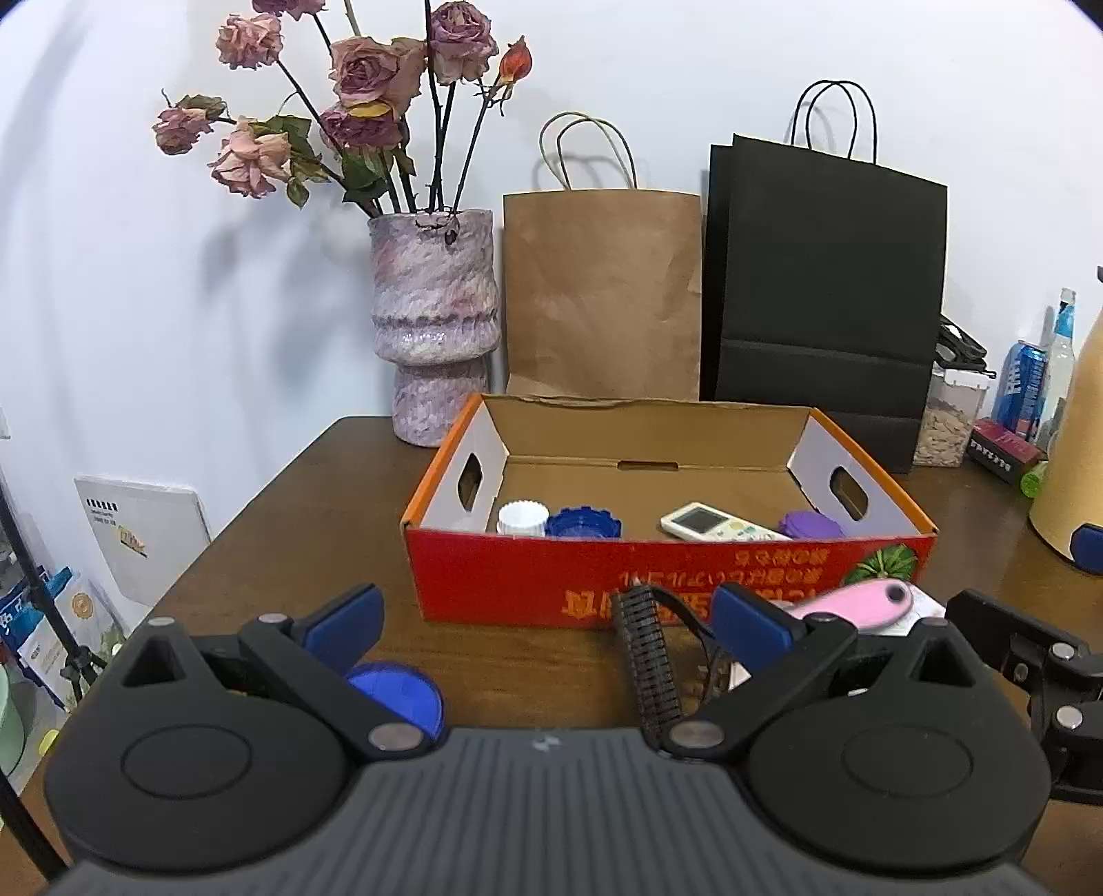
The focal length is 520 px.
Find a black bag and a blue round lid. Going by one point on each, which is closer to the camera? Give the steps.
Black bag: at (825, 253), depth ~ 41.2 cm
Blue round lid: at (584, 521), depth ~ 36.1 cm
Comparison: 36.1 < 41.2
Answer: blue round lid
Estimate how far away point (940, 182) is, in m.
0.438
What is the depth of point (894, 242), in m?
0.392
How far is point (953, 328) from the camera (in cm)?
45.4
